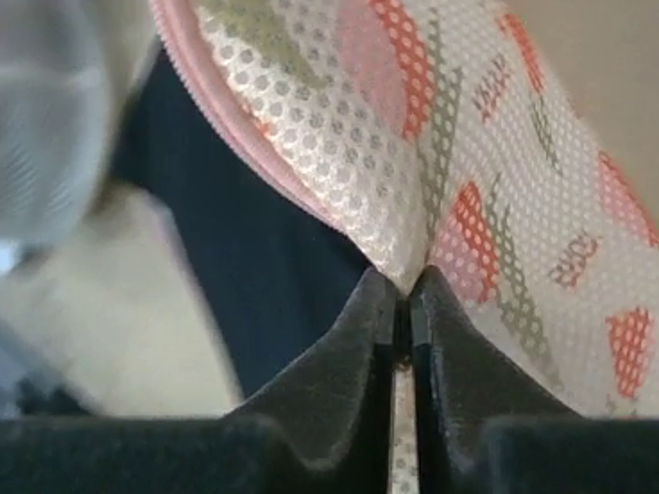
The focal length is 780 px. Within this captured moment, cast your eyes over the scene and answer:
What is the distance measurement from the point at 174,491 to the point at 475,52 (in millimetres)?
128

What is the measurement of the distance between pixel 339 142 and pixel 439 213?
25mm

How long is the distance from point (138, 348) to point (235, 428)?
49.0cm

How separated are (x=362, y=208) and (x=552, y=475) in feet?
0.320

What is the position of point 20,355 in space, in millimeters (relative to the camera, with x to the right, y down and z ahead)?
(-271, 94, 721)

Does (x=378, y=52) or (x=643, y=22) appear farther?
(x=643, y=22)

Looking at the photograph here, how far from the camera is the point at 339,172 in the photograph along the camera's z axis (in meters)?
0.127

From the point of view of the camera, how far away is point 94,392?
59.5 cm

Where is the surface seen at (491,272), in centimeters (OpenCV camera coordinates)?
(3.1, 0.5, 14.7)

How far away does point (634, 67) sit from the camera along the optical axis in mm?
200

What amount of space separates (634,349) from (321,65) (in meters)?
0.094

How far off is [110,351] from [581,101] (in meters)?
0.417

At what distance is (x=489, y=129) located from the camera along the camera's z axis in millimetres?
149

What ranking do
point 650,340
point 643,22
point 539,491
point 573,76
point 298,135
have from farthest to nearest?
point 573,76 > point 643,22 > point 650,340 > point 298,135 > point 539,491

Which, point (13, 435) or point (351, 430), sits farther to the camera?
point (351, 430)

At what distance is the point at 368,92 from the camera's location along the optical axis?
0.431 feet

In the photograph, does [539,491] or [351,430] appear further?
[351,430]

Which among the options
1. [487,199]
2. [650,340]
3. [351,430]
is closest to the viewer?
[351,430]

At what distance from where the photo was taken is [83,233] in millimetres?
544

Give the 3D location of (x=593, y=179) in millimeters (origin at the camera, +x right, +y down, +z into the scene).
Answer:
(59, -15, 167)

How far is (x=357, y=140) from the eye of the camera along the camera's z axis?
0.424 feet

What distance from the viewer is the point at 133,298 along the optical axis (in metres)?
0.499

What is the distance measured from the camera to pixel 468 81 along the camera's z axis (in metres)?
0.146
